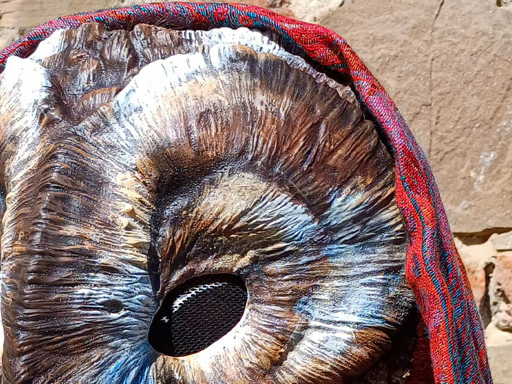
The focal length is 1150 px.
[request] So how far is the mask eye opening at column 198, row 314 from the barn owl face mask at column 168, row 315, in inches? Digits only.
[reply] 0.5
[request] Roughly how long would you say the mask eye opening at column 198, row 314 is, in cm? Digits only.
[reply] 5.1
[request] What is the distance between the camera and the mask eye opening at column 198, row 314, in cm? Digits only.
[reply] 52.3
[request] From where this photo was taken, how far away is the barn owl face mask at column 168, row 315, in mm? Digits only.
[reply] 524
